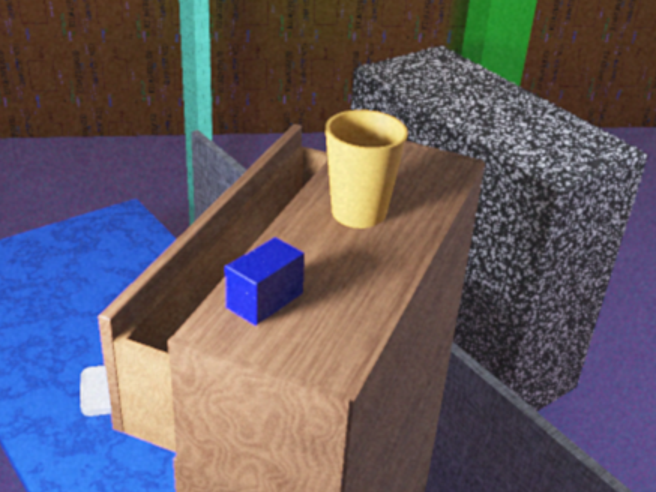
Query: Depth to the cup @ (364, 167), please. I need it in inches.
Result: About 34.8 inches.
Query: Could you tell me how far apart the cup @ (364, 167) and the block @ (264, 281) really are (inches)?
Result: About 7.1 inches.
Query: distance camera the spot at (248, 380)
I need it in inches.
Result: About 30.1 inches.
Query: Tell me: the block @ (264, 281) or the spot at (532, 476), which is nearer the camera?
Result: The block @ (264, 281).
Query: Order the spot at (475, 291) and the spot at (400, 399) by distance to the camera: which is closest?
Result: The spot at (400, 399).
